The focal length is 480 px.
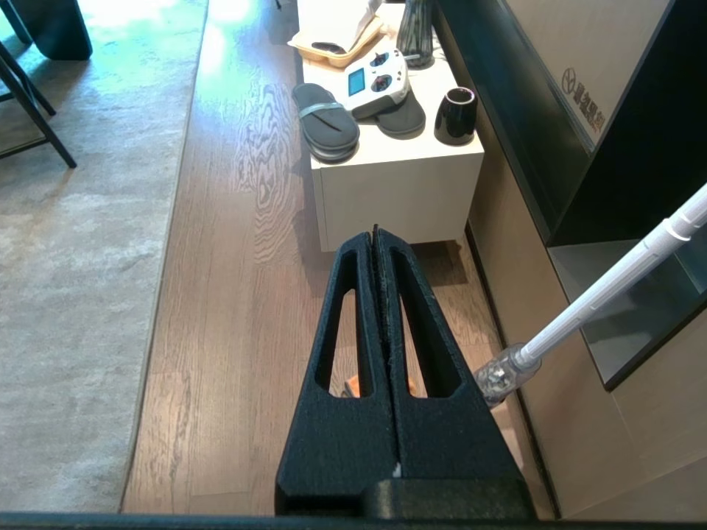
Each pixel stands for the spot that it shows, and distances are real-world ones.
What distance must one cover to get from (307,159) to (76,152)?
0.855m

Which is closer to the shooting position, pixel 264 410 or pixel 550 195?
pixel 550 195

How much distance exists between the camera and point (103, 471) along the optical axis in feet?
3.374

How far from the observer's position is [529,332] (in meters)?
1.039

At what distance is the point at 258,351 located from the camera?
121.0 cm

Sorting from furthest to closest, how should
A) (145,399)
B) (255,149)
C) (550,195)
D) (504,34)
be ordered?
(255,149) > (145,399) > (504,34) > (550,195)

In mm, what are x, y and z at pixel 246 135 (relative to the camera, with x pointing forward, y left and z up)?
(1735, 401, 481)

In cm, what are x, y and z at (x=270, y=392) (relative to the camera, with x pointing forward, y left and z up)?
(114.4, 20.5, -31.1)

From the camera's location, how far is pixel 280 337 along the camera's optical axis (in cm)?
123.6

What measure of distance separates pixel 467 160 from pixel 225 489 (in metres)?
0.902

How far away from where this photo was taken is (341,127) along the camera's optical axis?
104.4 cm

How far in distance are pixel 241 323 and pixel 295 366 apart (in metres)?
0.198

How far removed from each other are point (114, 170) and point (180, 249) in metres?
0.475

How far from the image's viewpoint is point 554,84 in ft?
2.801

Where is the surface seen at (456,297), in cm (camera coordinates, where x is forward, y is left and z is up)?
(131.2, -28.0, -8.9)

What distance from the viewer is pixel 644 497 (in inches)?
28.55

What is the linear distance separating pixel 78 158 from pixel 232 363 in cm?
105.2

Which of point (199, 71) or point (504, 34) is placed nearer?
point (504, 34)

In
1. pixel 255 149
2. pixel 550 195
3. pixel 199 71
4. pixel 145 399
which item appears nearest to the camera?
pixel 550 195

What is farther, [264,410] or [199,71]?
[199,71]

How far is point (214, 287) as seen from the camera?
1.330 metres

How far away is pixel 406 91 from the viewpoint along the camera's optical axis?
108.0cm

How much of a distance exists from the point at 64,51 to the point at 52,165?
708mm
